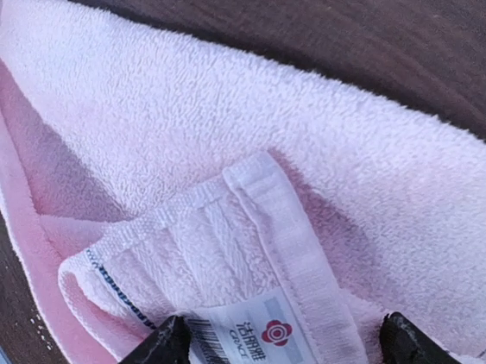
- end effector advance needed to reach the towel located at x=125, y=113 (m): 0.059
- the towel located at x=125, y=113 L-R distance from jaws (m; count right as positive): -0.073
